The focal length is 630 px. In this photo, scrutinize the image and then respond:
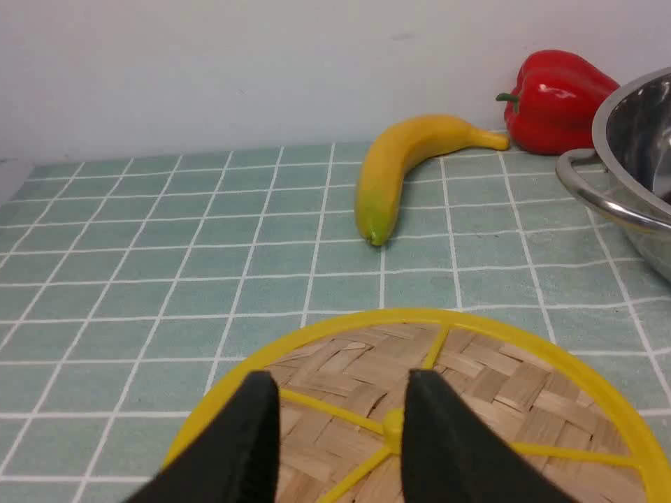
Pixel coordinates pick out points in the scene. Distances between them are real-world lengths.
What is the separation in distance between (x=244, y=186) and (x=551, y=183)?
25.4cm

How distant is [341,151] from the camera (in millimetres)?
588

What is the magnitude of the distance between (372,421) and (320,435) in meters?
0.026

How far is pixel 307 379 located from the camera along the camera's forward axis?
328 mm

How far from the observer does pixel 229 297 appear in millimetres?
416

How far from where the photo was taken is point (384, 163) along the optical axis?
484 mm

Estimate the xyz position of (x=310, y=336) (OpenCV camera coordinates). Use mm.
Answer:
(-14, 48, 357)

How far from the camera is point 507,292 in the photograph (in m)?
0.394

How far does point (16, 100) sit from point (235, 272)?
0.314 meters

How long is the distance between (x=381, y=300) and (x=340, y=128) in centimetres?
24.8

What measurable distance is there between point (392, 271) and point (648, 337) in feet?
0.514

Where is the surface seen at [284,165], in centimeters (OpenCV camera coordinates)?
(-4.6, -7.9, 57.7)

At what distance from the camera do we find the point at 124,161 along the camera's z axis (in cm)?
61.6

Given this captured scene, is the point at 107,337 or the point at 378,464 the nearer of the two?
the point at 378,464

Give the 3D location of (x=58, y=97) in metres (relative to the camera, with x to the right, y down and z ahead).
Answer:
(-0.257, -0.143, 0.588)

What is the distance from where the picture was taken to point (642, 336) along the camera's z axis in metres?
0.351

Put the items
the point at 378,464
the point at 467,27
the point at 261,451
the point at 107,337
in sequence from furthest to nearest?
the point at 467,27 > the point at 107,337 > the point at 378,464 > the point at 261,451

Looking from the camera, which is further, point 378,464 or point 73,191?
point 73,191

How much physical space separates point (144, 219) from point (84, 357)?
16.5 cm

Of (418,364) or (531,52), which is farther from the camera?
(531,52)

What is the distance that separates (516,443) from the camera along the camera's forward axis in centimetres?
28.0

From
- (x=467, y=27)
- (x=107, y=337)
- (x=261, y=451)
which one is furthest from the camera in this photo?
(x=467, y=27)

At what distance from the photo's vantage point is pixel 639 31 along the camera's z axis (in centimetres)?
53.4
